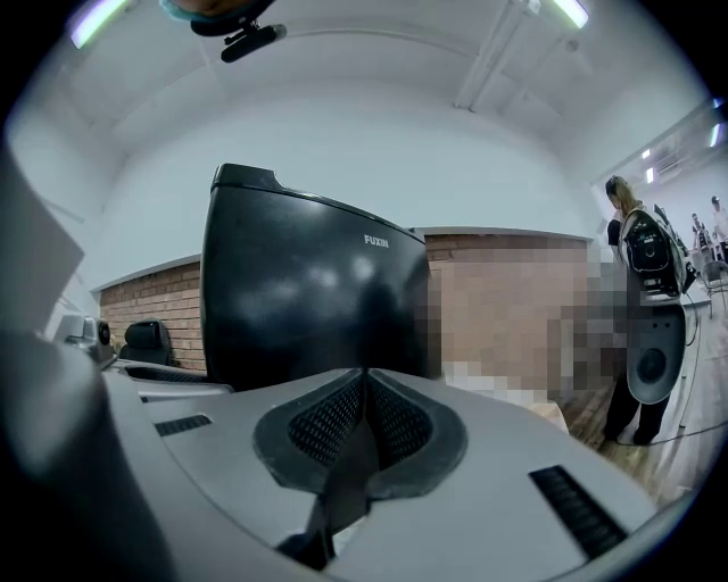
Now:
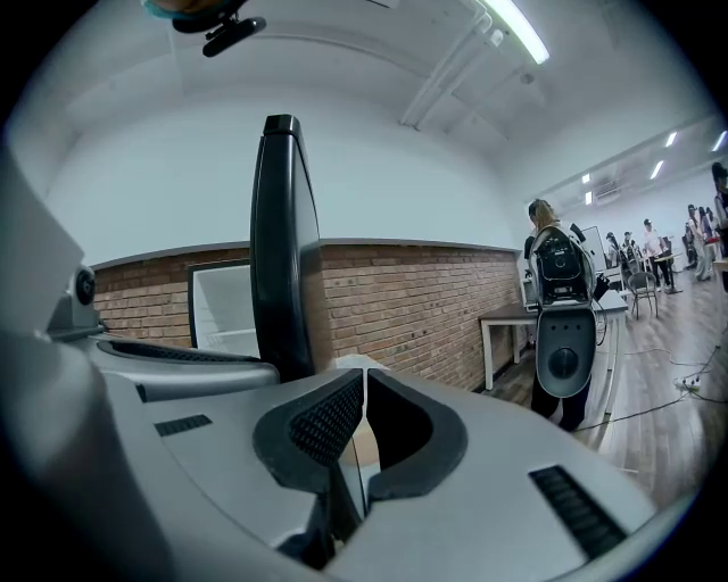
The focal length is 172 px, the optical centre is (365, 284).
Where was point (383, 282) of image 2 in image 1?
[463, 276]
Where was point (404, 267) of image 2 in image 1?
[482, 259]
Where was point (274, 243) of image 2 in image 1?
moved
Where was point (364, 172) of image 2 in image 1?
[431, 157]
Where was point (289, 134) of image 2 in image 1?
moved
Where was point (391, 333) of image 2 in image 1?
[473, 334]
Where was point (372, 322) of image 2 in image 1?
[453, 321]
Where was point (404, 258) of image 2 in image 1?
[481, 249]
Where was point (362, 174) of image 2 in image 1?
[429, 160]
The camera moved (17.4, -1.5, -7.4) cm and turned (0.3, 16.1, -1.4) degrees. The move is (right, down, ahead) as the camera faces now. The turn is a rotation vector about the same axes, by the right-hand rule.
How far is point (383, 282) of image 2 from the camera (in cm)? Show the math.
In image 1: (463, 276)
Lens distortion: too large to triangulate
Estimated depth ≈ 114.1 cm
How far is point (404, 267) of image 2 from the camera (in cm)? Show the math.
In image 1: (482, 259)
Lens distortion: too large to triangulate
Estimated depth ≈ 122.6 cm
